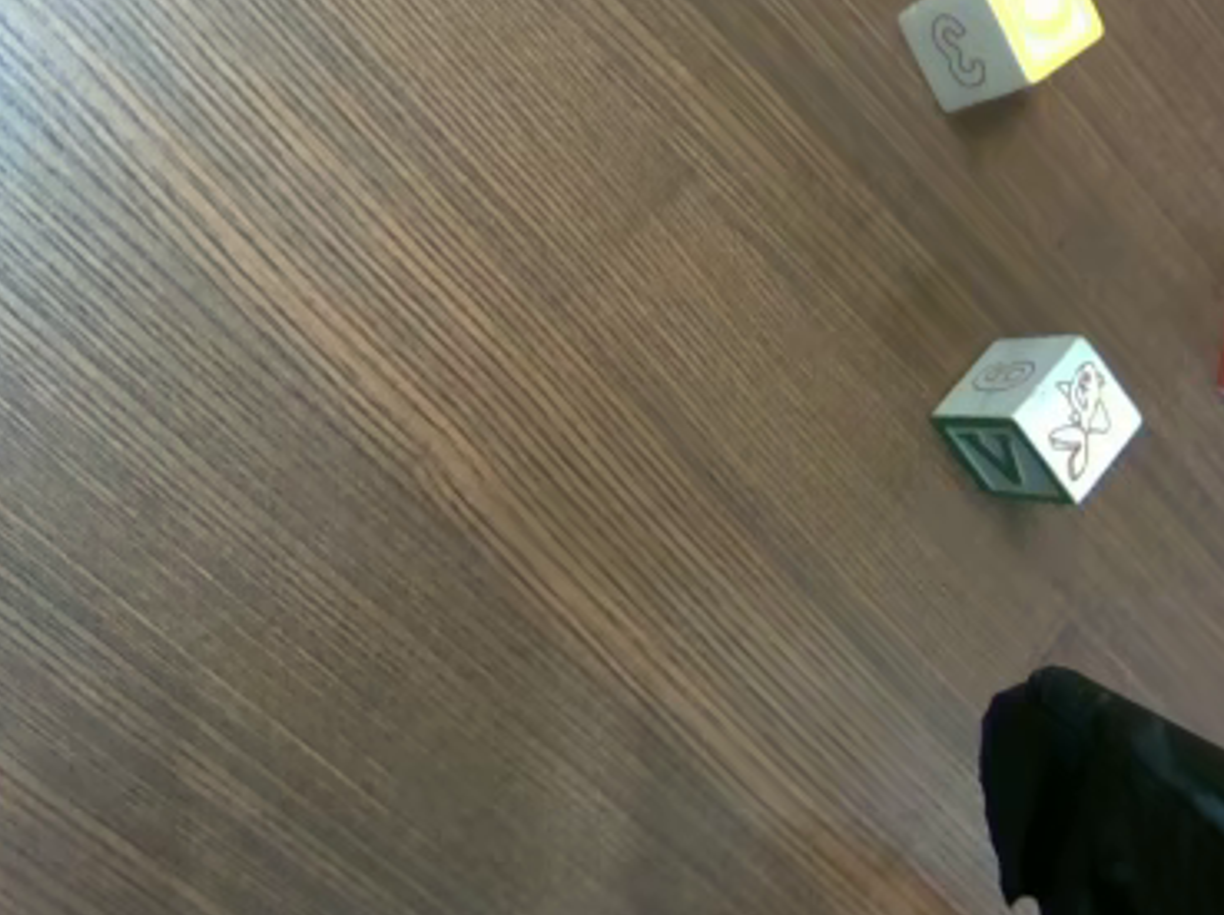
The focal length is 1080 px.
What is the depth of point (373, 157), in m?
0.240
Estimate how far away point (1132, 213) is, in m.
0.311
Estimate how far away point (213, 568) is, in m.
0.224
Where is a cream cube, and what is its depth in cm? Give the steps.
Location: (1036, 416)
Edge pixels: (977, 483), (1099, 361)
Size in pixels = sqrt((1099 - 977)**2 + (483 - 361)**2) = 173 px
Physical size ~ 4.3 cm
Depth = focal length * physical size / size in pixels = 1080 * 4.3 / 173 = 26.8 cm
